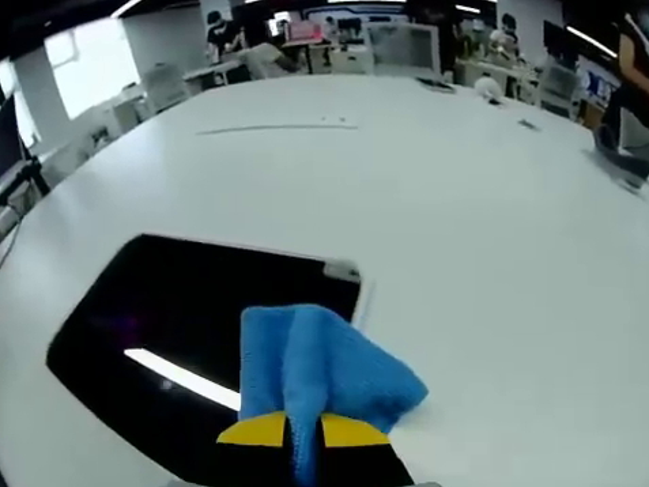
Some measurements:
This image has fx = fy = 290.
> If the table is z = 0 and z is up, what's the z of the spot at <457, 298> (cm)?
about 0.0 centimeters
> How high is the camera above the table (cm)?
about 14.3 centimeters
